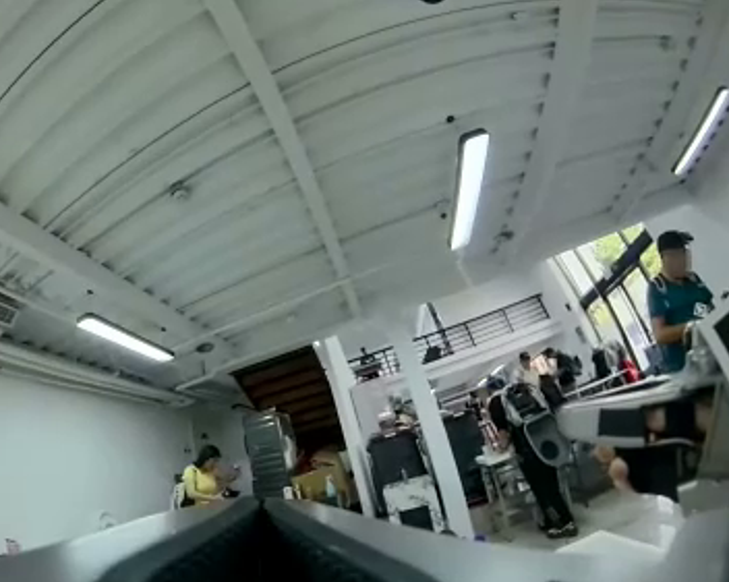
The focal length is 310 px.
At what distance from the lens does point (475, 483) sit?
3.13 metres

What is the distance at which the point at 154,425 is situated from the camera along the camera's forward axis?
3.61 m

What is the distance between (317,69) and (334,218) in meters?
1.22

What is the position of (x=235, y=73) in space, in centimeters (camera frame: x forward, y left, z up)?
(136.9, 56.6, 114.0)

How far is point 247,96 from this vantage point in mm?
1494

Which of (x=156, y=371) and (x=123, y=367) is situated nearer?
(x=123, y=367)

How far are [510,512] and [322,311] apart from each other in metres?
3.10

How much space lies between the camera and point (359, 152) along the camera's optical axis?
6.986 feet

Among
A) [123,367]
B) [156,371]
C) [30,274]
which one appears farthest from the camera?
[156,371]

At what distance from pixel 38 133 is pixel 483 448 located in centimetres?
449.8

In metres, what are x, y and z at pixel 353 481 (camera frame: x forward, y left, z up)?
(3.452, 0.019, -2.306)

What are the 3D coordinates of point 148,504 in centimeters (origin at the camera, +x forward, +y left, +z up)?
(280.9, 268.4, -283.9)

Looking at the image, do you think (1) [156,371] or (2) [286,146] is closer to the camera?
(2) [286,146]

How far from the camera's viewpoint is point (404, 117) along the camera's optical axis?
6.650 ft

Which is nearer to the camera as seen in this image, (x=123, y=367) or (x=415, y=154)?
(x=415, y=154)

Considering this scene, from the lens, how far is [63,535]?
1.48 m

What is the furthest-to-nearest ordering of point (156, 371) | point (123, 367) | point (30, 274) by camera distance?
point (156, 371), point (123, 367), point (30, 274)

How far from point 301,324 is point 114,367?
262.1 cm

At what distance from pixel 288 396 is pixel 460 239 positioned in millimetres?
3382

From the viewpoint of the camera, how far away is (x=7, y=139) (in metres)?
0.88

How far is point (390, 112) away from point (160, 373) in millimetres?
4234

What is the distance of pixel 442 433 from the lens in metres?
3.19

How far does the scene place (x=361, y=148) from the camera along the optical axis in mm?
2110
